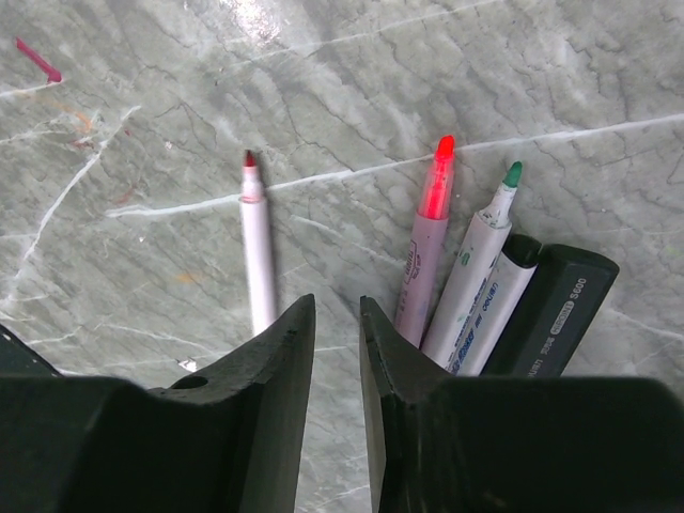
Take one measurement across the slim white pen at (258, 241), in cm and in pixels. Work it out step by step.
Physical size ≈ 1.0 cm
Endpoints: (244, 243), (270, 241)
Size in pixels = √((270 - 244)² + (243 - 241)²) = 26 px
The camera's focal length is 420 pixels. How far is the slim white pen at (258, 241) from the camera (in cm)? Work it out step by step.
Distance = focal length × physical size / size in pixels = 420 × 1.0 / 26 = 16.2 cm
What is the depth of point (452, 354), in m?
0.162
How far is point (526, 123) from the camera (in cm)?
12.6
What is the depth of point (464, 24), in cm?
11.5
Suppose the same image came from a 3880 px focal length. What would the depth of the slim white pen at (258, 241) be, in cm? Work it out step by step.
Distance = focal length × physical size / size in pixels = 3880 × 1.0 / 26 = 149.2 cm
